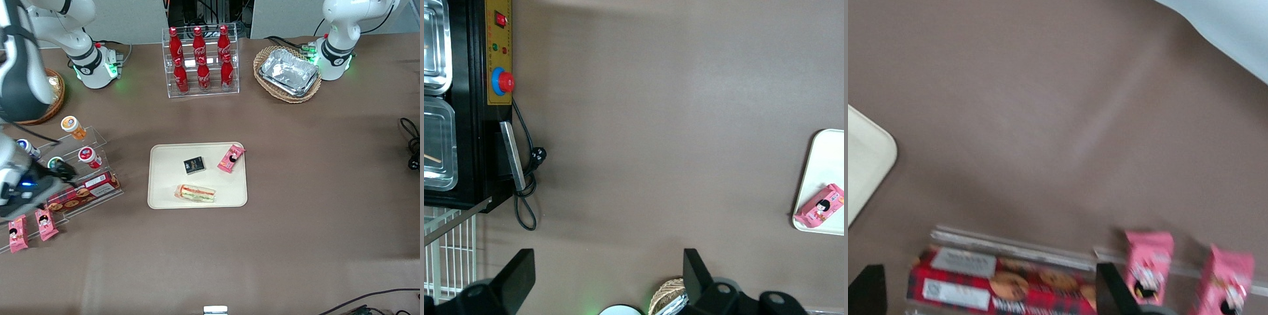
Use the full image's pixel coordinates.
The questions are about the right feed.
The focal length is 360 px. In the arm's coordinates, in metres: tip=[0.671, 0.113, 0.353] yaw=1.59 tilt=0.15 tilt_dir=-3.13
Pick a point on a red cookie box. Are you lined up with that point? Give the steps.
Red cookie box: at (1014, 282)
Going straight down, the gripper lands at: (1011, 187)
Gap right in the picture ~ 0.004 m
Gap up in the picture ~ -0.099 m
Picture right, in the arm's axes = (cos(yaw), sin(yaw)) = (cos(1.59), sin(1.59)) = (-0.019, 1.000)
Picture up, in the arm's axes = (-sin(yaw), cos(yaw)) = (-1.000, -0.019)
Move = gap right * picture right + gap up * picture up = 0.004 * (-0.019, 1.000) + (-0.099) * (-1.000, -0.019) = (0.099, 0.006) m
New position = tip + move = (0.671, 0.113) + (0.099, 0.006) = (0.770, 0.119) m
Length of the move = sqrt(0.099**2 + 0.006**2) = 0.099 m
Lined up (within 0.02 m)? 0.099 >= 0.02, so no
